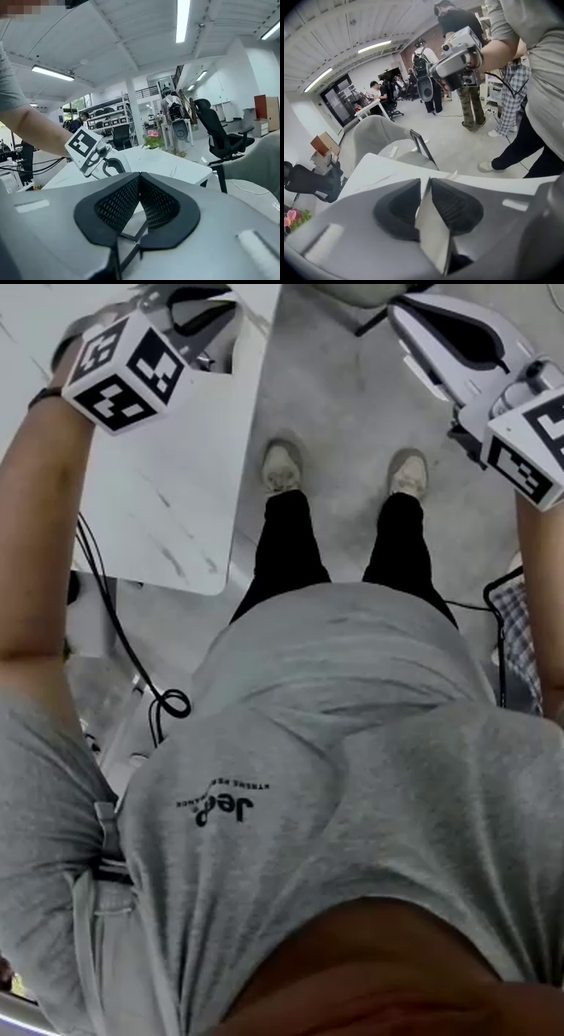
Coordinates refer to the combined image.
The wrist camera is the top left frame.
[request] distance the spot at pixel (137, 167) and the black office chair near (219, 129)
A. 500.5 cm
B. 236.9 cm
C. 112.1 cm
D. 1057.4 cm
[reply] C.
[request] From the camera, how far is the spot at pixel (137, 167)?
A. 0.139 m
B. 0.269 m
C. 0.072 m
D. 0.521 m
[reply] D.
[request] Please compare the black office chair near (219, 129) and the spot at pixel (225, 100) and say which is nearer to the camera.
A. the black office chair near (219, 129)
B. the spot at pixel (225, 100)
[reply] A.
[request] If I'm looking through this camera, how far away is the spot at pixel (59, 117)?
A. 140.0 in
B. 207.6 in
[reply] B.
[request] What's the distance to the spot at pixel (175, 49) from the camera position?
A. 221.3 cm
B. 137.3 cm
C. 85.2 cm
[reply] A.
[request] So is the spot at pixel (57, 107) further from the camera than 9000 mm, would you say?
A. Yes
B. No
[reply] B.
